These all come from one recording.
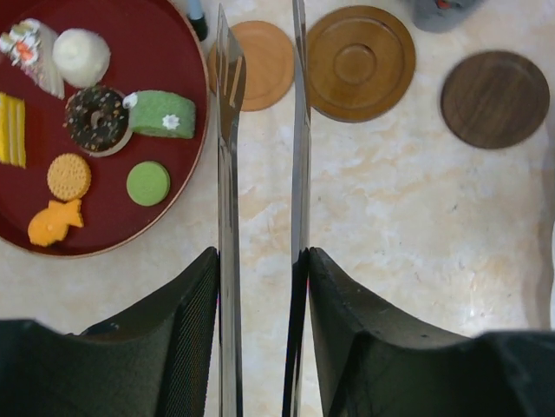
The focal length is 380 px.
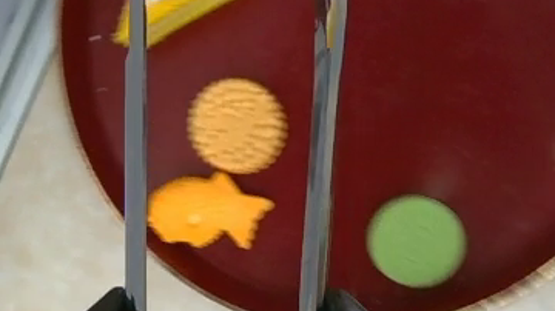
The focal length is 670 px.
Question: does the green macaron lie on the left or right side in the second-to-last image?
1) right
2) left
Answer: 2) left

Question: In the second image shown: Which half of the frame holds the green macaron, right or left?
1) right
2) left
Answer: 1) right

